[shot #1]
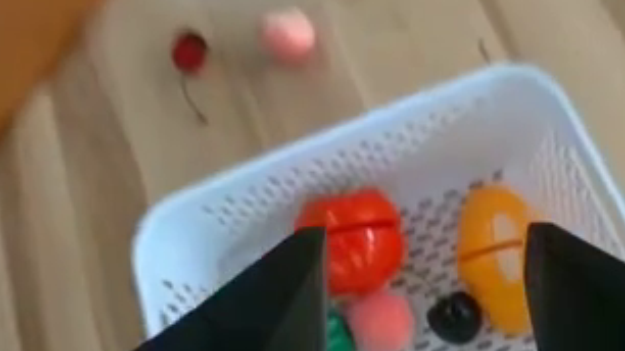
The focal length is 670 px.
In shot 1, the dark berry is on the right.
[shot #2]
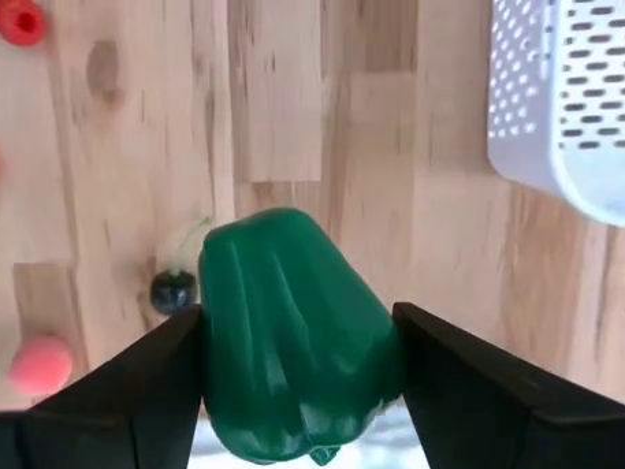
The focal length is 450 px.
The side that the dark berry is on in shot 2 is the left.
